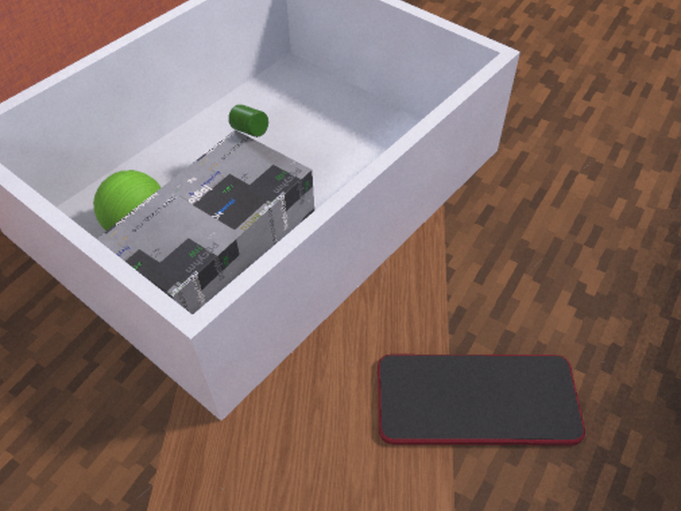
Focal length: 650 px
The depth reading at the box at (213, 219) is 0.555 metres.
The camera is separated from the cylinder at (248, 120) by 0.600 metres.
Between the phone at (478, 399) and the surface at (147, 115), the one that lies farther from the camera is the surface at (147, 115).
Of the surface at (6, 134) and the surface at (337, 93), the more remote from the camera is the surface at (337, 93).
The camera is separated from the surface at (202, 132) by 0.714 metres.
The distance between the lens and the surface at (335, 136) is 0.707 metres.
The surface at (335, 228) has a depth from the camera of 0.490 metres.
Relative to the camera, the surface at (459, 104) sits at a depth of 0.555 metres.
